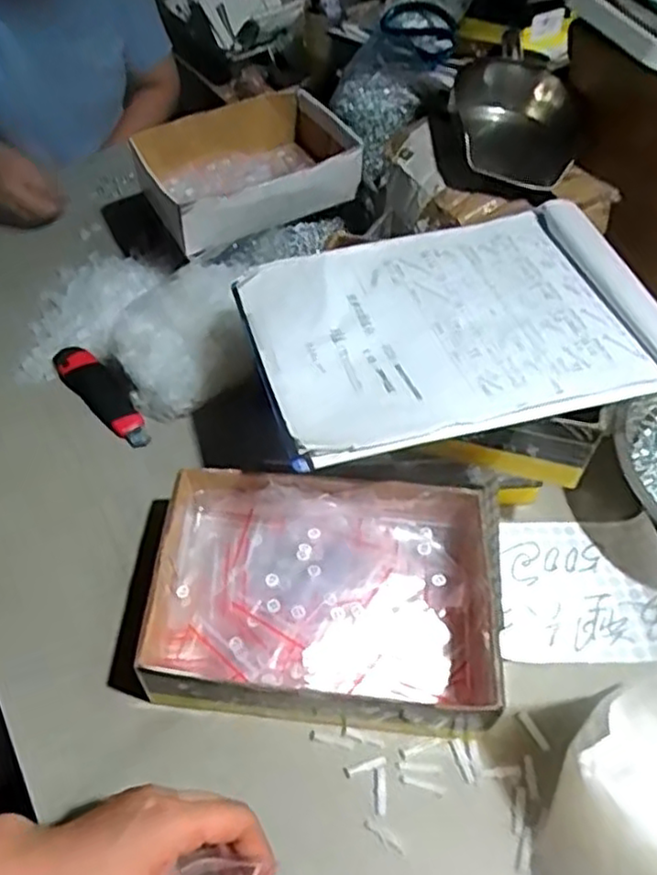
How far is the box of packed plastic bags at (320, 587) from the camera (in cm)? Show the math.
Edges: (145, 604), (501, 601)
Actual size ≈ 28.0 cm
Size in pixels = √((501 - 145)² + (604 - 601)²) = 356 px
Focal length ≈ 700 px
Depth = focal length × actual size / size in pixels = 700 × 28.0 / 356 = 55.1 cm
